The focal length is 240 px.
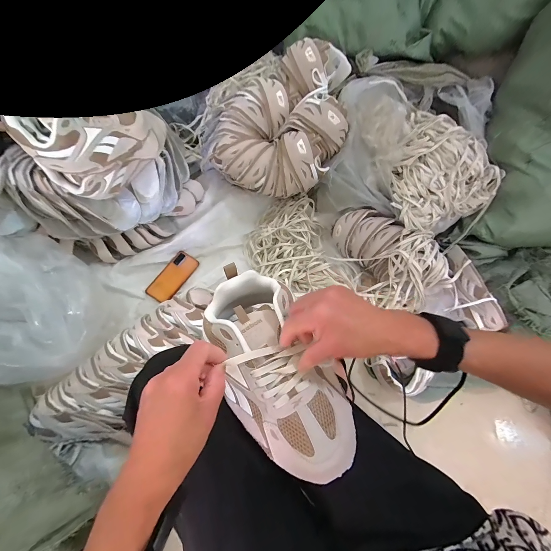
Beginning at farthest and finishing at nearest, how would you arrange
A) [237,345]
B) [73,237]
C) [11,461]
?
[73,237]
[11,461]
[237,345]

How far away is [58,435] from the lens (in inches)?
19.55

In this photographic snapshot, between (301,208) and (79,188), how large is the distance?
1.849 feet

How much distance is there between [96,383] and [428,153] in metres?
0.924

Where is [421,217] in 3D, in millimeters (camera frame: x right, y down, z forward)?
(372, -148, 616)

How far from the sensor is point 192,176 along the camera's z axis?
2.724 ft

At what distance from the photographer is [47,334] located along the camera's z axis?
45.3cm

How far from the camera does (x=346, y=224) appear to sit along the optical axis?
2.302 ft

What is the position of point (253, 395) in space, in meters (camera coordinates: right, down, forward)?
(-0.024, 0.131, 0.264)

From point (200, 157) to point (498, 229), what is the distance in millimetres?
1006

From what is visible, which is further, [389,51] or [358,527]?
[389,51]

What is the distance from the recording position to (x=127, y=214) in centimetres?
66.1

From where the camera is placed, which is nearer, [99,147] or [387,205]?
[99,147]

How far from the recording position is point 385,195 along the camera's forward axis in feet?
2.107

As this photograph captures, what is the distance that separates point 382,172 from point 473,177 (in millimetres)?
232

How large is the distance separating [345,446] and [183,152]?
904 mm

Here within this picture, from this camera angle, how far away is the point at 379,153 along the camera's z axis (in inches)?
24.64

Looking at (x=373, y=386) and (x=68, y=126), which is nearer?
(x=68, y=126)

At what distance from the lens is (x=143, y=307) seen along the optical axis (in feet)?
2.317

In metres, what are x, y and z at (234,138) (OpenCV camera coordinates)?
(-0.115, -0.385, 0.680)

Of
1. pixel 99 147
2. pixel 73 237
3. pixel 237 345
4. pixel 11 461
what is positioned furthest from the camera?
pixel 73 237

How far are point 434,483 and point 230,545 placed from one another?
0.252 m

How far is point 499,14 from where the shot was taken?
0.682m
